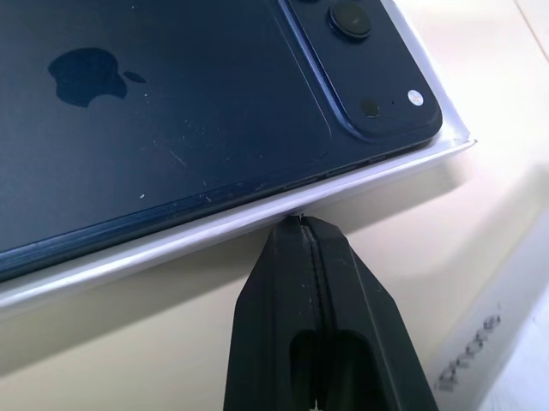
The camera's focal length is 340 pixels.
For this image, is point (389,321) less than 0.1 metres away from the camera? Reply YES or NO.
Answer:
YES
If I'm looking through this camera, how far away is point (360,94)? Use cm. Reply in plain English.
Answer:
Along the camera's viewing axis, point (360,94) is 10.6 centimetres out.
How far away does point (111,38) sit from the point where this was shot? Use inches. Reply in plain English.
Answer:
Point (111,38) lies at roughly 3.4 inches from the camera.
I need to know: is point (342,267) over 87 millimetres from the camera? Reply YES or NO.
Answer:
NO
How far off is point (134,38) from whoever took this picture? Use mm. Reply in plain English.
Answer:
Point (134,38) is at a depth of 89 millimetres.
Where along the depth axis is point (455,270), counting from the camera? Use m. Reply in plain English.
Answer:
Point (455,270) has a depth from the camera of 0.126 metres.
